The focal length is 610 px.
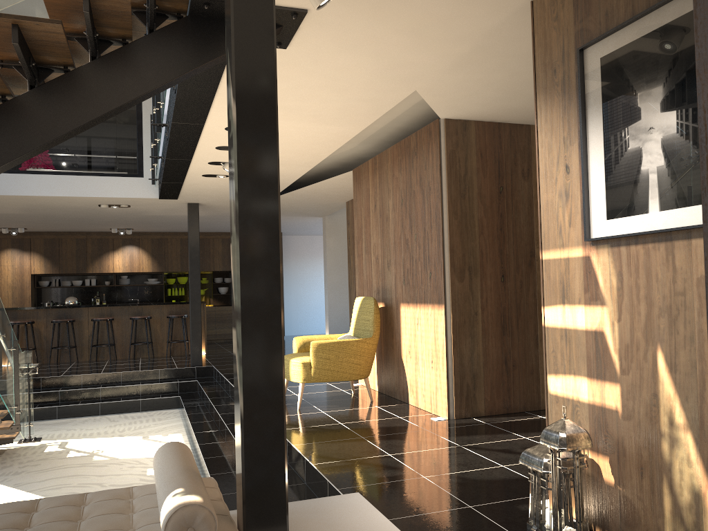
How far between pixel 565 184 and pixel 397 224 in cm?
343

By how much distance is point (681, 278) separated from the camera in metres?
2.40

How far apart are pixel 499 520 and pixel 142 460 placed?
451cm

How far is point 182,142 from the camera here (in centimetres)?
603

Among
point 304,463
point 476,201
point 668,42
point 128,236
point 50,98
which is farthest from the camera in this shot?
point 128,236

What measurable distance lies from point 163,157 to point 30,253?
27.0ft

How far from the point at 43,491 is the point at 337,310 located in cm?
749

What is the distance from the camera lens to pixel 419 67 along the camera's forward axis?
4218 millimetres

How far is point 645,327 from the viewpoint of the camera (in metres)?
2.58

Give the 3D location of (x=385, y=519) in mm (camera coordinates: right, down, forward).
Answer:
(148, 1153, 2878)

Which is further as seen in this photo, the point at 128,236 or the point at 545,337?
the point at 128,236

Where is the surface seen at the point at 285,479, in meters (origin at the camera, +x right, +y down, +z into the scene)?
(-0.27, 0.81, 2.42)

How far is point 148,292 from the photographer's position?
1527cm

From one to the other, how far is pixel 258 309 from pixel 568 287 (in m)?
1.57

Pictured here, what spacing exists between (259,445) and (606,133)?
2.01 meters

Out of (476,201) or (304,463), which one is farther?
(476,201)

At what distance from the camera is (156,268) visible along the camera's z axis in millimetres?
14590

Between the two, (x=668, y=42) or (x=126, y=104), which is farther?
(x=126, y=104)

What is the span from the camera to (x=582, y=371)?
2.95m

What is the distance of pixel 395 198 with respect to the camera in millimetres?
6459

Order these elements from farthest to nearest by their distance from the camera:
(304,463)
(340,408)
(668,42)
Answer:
(340,408)
(304,463)
(668,42)

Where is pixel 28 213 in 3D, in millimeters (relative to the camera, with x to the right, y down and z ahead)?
(-5738, -1069, 10814)

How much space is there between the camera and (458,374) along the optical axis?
5.47 metres
